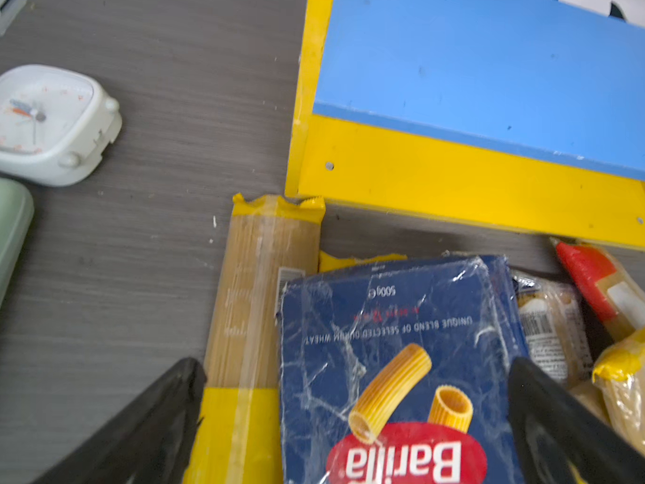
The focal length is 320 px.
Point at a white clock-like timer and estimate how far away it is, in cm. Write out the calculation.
Location: (38, 127)
Endpoints: (22, 177), (55, 67)
Apparent size = √((55 - 22)² + (177 - 67)²) = 115 px
Actual size ≈ 9.7 cm
Distance = focal length × actual size / apparent size = 320 × 9.7 / 115 = 27.0 cm
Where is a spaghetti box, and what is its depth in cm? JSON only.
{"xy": [403, 340], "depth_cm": 20.3}
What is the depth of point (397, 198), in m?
0.350
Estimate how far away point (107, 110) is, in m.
0.281
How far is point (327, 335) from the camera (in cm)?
20.9
